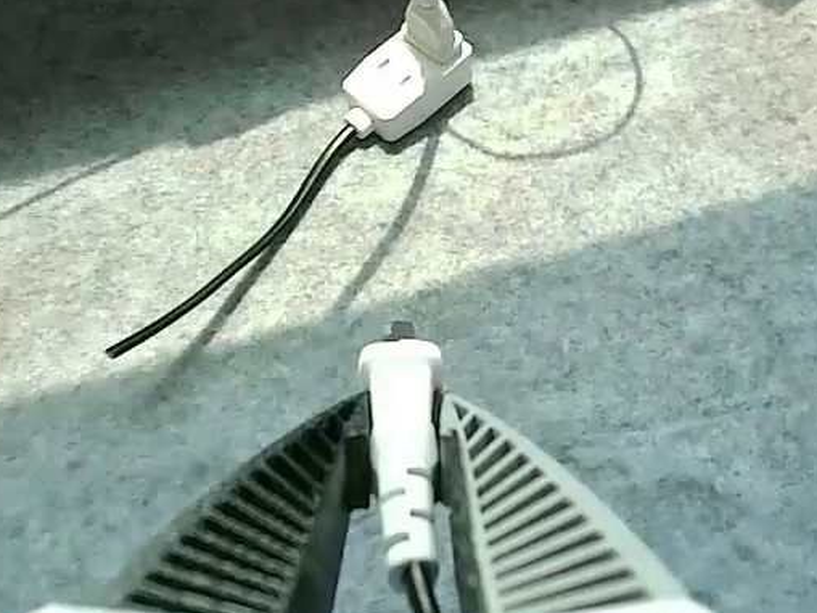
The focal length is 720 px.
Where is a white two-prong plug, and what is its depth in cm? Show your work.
Position in the image: (420, 68)
Opposite edges: (382, 44), (462, 89)
Apparent size = √((462 - 382)² + (89 - 44)²) = 92 px
True size ≈ 3.7 cm
Depth = focal length × true size / apparent size = 720 × 3.7 / 92 = 29.0 cm
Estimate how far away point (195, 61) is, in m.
0.316
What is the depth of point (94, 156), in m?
0.295
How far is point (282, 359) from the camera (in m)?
0.253
